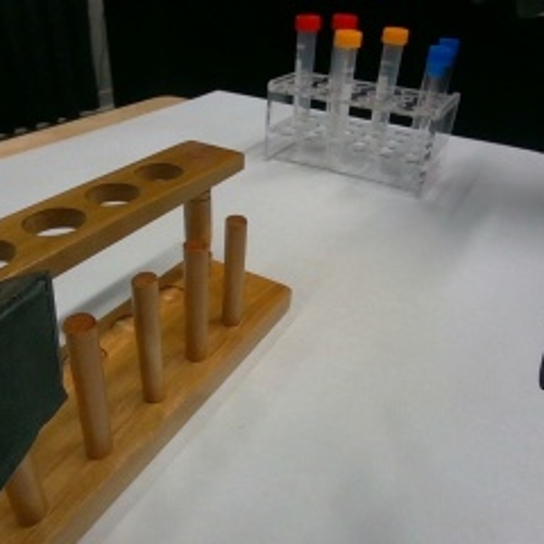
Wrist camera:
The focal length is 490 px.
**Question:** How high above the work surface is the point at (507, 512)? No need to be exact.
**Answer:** about 0 centimeters

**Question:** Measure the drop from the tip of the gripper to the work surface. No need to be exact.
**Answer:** about 10 centimeters

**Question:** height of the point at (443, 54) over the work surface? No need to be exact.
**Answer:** about 11 centimeters

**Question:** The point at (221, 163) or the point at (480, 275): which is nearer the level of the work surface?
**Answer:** the point at (480, 275)

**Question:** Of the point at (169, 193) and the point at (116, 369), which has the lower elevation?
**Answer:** the point at (116, 369)

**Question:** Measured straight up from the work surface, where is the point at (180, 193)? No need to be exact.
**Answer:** about 8 centimeters

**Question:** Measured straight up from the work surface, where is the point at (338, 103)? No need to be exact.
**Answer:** about 6 centimeters

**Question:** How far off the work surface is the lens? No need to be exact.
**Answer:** about 17 centimeters

